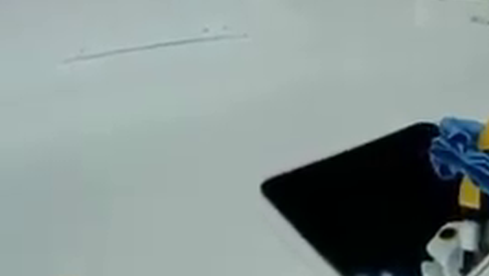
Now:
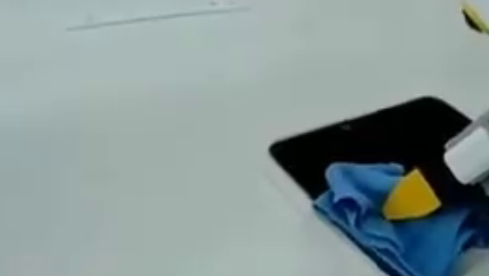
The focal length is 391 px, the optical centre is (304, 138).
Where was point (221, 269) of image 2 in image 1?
out of view
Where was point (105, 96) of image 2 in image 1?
[99, 132]
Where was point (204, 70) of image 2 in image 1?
[198, 102]
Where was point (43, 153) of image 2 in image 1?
[38, 192]
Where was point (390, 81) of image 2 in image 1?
[385, 107]
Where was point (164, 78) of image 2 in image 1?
[157, 111]
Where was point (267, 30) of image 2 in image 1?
[261, 57]
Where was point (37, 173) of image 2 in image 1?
[33, 213]
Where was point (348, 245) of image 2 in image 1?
out of view
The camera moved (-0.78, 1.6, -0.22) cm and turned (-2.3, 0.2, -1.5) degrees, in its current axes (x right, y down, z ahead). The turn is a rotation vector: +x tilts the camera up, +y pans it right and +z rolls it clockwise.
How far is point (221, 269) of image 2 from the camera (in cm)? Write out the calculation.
In image 1: out of view, so can't triangulate
Depth by eye: about 22.4 cm
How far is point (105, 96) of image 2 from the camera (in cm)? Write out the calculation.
In image 1: (99, 132)
Lens distortion: too large to triangulate
Depth by eye: about 35.8 cm
